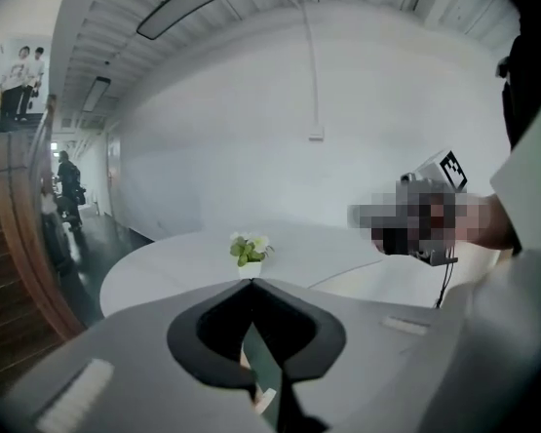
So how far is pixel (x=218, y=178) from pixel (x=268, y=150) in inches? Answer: 18.9 inches
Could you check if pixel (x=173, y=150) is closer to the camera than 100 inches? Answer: yep
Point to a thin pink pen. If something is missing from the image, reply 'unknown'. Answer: unknown
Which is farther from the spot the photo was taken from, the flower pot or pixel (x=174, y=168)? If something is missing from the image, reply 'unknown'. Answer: pixel (x=174, y=168)
